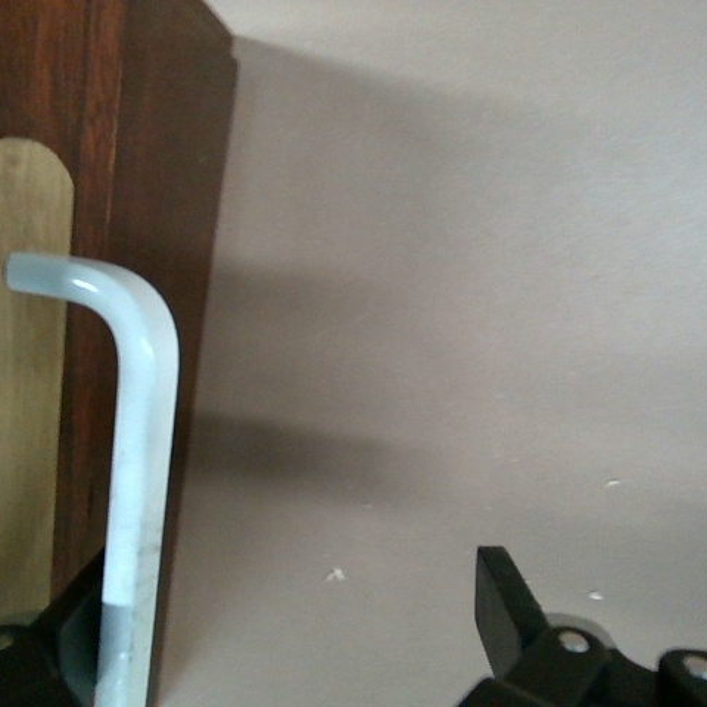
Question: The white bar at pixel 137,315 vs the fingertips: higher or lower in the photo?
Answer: higher

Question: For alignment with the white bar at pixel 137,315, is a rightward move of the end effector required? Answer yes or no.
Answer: no

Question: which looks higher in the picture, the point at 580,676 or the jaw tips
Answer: the jaw tips

